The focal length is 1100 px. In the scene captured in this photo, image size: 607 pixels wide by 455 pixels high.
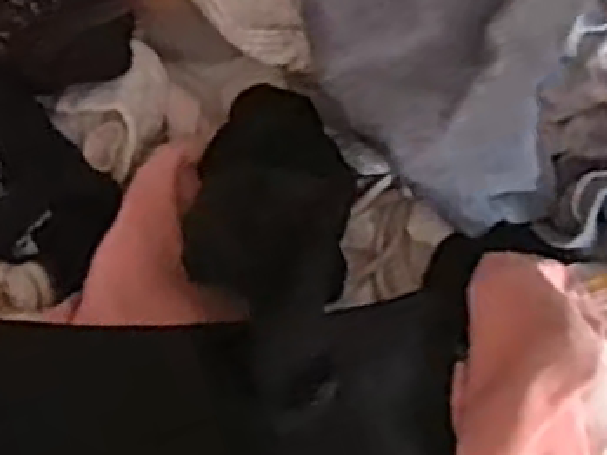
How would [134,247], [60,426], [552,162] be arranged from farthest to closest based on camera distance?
1. [552,162]
2. [134,247]
3. [60,426]

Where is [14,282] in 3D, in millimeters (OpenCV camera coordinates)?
(-121, 23, 453)

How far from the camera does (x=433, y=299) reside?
0.502 m

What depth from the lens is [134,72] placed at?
1.646 feet

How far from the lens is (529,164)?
49.2 centimetres

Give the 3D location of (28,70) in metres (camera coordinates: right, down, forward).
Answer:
(-0.123, -0.071, 0.483)

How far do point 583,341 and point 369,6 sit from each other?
0.167 metres

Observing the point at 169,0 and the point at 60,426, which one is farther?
the point at 169,0

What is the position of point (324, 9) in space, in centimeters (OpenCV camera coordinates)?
(0.9, -9.5, 47.9)

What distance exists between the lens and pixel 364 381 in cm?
47.7

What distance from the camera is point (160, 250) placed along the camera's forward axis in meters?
0.455

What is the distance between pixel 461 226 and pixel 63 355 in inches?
7.96

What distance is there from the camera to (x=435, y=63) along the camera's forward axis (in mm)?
480

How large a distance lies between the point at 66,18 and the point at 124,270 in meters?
0.121

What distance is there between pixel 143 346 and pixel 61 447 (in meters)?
0.051

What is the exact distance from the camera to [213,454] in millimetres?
436

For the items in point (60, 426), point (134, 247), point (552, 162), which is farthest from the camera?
point (552, 162)

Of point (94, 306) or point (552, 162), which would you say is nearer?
point (94, 306)

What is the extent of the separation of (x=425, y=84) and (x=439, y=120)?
17mm

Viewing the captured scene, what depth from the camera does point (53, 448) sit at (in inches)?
15.78

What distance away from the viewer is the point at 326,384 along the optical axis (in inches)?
18.42

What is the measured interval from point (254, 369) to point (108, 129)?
130mm

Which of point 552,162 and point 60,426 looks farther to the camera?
point 552,162
